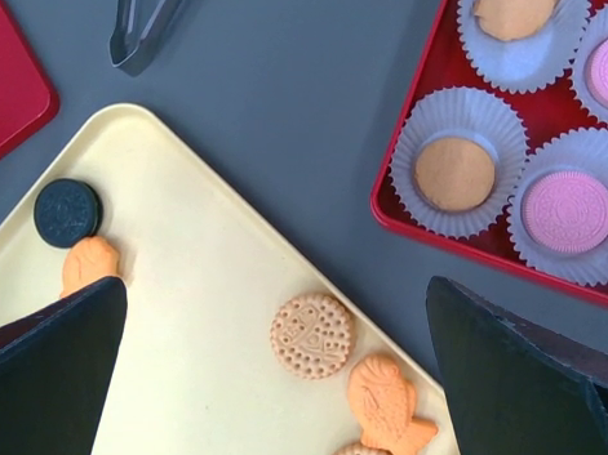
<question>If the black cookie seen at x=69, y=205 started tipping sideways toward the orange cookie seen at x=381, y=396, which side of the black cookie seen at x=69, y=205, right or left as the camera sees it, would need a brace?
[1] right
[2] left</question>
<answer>[1]</answer>
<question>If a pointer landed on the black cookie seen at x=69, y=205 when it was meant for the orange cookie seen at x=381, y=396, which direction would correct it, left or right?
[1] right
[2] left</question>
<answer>[1]</answer>
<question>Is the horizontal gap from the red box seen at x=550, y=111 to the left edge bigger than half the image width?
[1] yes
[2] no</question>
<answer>[1]</answer>
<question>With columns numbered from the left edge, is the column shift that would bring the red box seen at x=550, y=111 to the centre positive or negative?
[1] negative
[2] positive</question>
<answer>[1]</answer>
